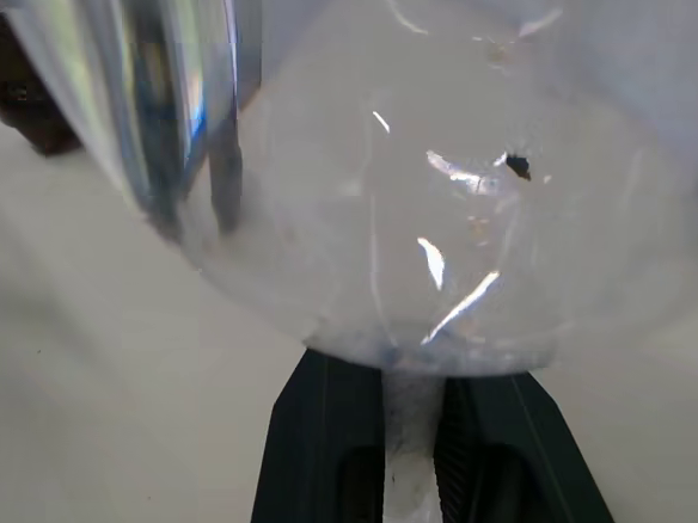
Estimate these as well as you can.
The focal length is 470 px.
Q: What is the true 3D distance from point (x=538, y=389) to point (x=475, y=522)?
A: 2.1 cm
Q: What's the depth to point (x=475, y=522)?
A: 6.8 cm
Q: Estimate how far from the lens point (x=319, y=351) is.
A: 7.1 cm
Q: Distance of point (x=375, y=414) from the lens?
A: 6.3 cm
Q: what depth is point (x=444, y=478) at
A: 7.5 cm
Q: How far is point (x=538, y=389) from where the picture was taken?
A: 7.0 cm
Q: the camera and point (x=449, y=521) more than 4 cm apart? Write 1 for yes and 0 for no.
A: 1
